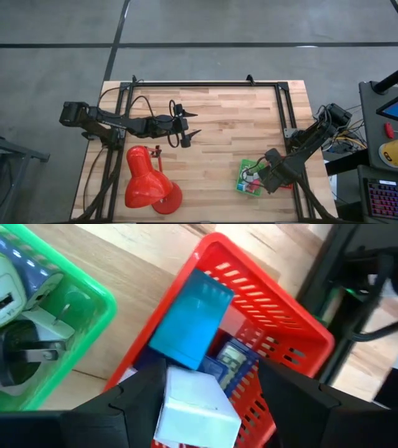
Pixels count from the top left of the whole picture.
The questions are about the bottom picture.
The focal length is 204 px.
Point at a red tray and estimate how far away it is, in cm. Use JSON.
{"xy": [274, 305], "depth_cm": 13.5}
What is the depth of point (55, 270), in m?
0.115
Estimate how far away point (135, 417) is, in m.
0.066
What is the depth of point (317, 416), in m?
0.063
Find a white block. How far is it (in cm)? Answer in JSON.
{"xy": [196, 406], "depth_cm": 8.1}
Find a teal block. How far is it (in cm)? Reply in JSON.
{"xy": [193, 317], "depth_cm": 13.0}
